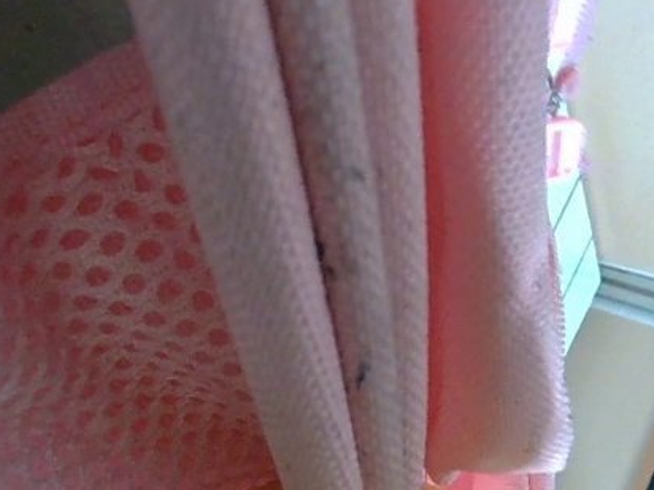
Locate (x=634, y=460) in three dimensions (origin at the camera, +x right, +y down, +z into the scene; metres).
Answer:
(0.318, 0.223, 0.627)

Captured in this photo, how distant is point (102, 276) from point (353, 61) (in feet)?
0.167

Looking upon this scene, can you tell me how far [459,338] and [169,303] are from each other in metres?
0.039

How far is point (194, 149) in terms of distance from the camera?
0.050 metres

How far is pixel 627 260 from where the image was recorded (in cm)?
65.9

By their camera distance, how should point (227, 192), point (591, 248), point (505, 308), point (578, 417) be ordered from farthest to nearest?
point (578, 417) → point (591, 248) → point (505, 308) → point (227, 192)

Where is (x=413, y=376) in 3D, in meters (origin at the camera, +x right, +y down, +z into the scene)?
(0.009, 0.013, 0.061)

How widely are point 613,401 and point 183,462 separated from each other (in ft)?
2.212

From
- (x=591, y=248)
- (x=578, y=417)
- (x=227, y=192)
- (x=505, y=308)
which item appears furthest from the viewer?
(x=578, y=417)

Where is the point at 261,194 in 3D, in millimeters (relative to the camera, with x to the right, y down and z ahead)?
(-5, -4, 51)

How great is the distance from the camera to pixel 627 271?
2.254 feet

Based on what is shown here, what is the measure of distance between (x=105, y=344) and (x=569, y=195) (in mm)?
465

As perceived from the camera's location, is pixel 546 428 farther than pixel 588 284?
No

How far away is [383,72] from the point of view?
0.175ft

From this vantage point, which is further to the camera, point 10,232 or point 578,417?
point 578,417

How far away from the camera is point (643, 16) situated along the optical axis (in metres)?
0.376

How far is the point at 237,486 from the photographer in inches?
3.54

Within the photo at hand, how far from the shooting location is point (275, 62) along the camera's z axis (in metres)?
0.050

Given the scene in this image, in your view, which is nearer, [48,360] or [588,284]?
[48,360]

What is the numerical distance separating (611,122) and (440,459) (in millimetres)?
448

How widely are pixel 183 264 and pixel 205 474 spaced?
32mm

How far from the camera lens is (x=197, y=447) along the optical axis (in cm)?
9.0

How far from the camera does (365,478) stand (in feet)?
0.198
